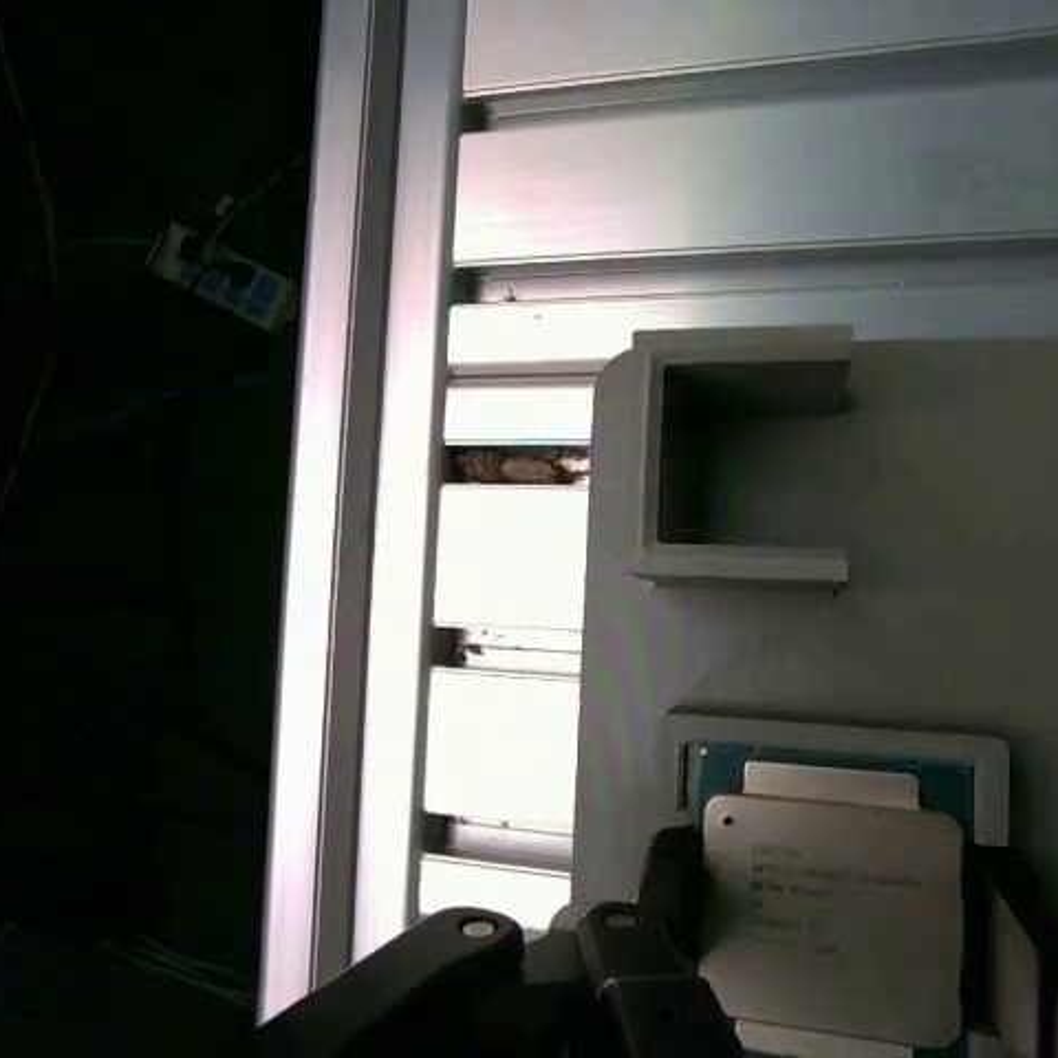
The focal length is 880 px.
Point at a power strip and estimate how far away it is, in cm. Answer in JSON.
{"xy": [265, 298], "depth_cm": 105.2}
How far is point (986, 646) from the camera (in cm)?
15.1
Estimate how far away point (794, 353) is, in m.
0.130
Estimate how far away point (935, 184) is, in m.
0.166
